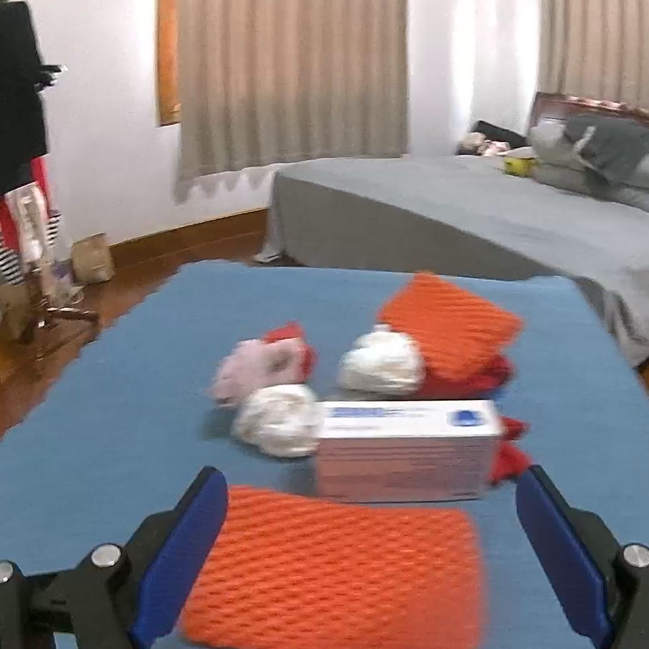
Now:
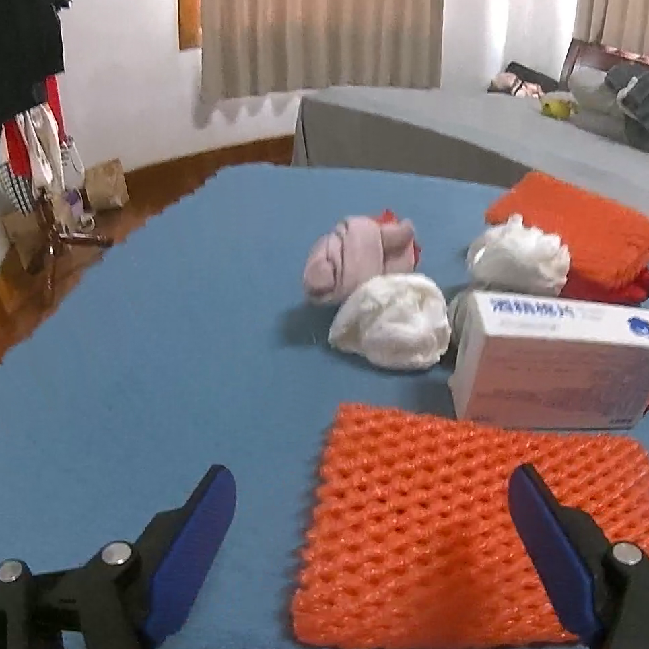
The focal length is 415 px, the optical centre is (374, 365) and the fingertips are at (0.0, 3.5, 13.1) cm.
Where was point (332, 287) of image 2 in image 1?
[233, 396]
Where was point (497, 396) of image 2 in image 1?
[344, 480]
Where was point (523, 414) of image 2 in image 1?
[369, 492]
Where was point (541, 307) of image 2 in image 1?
[369, 411]
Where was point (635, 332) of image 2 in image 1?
[457, 424]
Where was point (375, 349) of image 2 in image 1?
[263, 442]
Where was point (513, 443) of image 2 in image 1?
[349, 515]
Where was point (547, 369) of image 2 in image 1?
[381, 459]
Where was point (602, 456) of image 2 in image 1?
[426, 525]
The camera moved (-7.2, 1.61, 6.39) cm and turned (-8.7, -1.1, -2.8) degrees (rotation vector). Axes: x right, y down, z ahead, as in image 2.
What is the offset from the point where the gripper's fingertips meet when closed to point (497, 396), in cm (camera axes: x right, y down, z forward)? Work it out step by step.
Match in image 1: (344, 480)
Lens distortion: small
With the camera's turn undone = (344, 480) rotated by (8.7, 1.1, 2.8) degrees = (349, 413)
Parallax in x = 349 - 497 = -148 px
Pixels from centre = 349 - 374 = -25 px
Depth = (focal length · move right - pixels from centre · move ahead) / parallax = (415 · (-7.2) - (-25) · 6.39) / (-148) = (-2988 - (-159.75)) / (-148) = -2828.25 / (-148) = 19.1 cm
Right of the camera ≈ 5.9 cm
Down from the camera ≈ 1.5 cm
Offset = (right, down, depth) - fingertips = (5.9, 1.5, 19.1) - (0.0, 3.5, 13.1) = (5.9, -2.0, 6.0) cm
Would the fingertips close on that exact spot? no
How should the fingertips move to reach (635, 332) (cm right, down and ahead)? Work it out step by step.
Match in image 1: (457, 424)
Lens distortion: too large to triangulate
Depth by eye ≈ 16.3 cm
Right of the camera ≈ 12.0 cm
Down from the camera ≈ -1.5 cm
Offset = (right, down, depth) - fingertips = (12.0, -1.5, 16.3) - (0.0, 3.5, 13.1) = (12.0, -5.0, 3.2) cm
Would the fingertips close on that exact spot? no
